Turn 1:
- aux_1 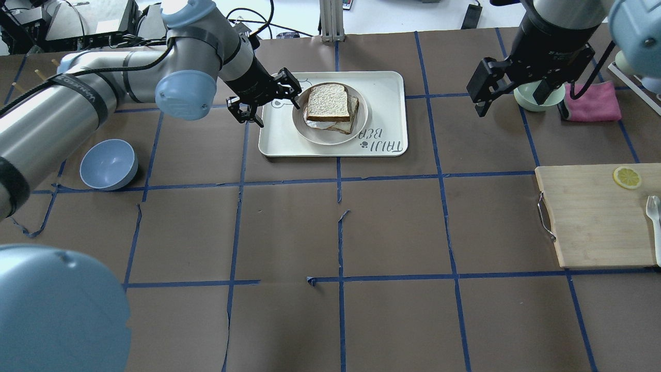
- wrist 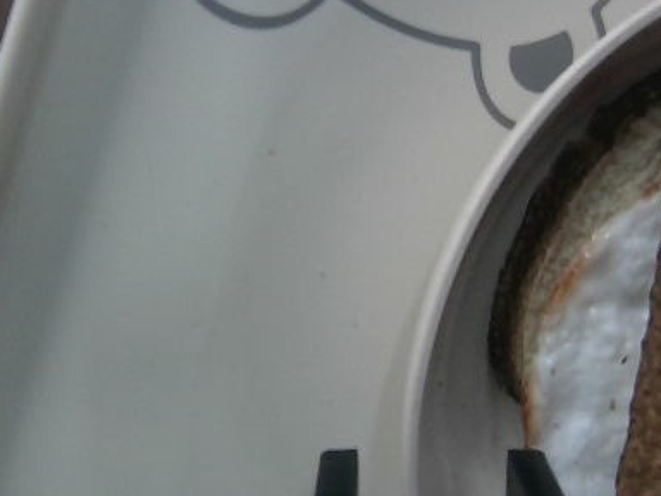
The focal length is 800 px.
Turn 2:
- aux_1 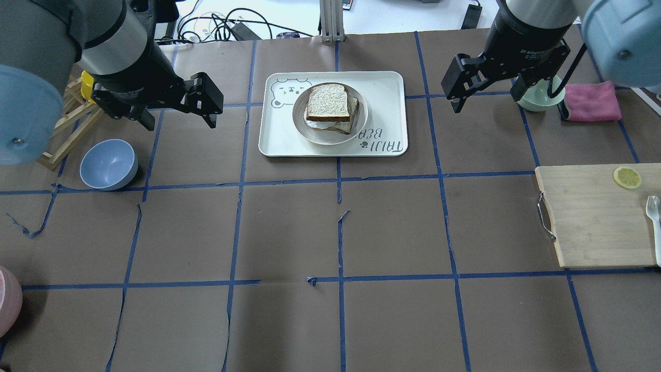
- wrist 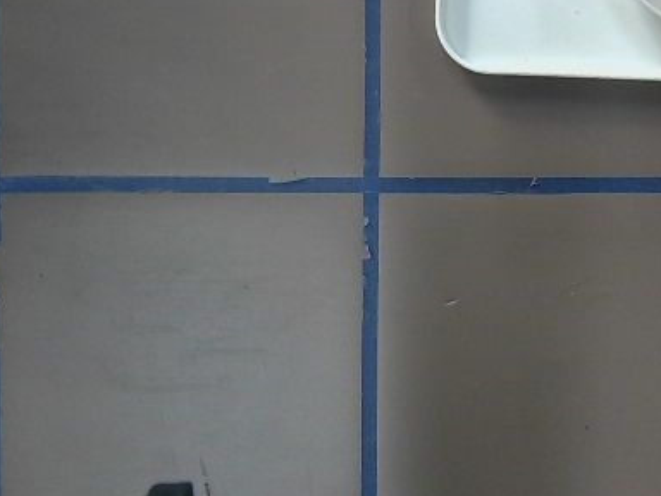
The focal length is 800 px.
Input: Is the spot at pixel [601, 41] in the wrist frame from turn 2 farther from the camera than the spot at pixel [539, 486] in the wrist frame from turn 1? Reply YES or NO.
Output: YES
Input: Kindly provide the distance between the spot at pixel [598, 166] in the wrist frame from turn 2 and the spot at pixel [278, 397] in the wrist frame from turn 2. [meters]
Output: 0.250
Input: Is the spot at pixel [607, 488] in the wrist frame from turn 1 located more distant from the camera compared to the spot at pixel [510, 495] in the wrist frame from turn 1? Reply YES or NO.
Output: YES
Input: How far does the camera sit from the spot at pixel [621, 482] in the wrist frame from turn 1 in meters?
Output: 0.195
